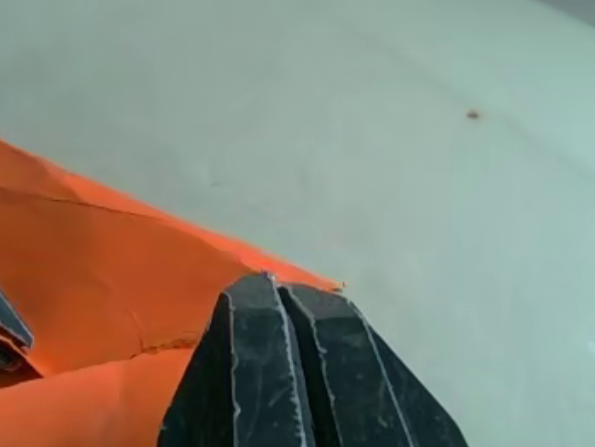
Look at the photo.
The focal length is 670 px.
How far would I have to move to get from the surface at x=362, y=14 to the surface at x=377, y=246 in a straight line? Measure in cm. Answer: Roughly 8.9cm.
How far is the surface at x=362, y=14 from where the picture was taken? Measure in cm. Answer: Close to 21.1cm.
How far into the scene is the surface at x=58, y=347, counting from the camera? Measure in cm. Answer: Estimated at 12.6cm.
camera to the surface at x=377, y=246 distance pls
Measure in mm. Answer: 157mm from the camera.
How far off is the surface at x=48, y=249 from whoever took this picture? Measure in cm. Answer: Its depth is about 13.9cm.
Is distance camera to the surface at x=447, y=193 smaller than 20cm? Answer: yes
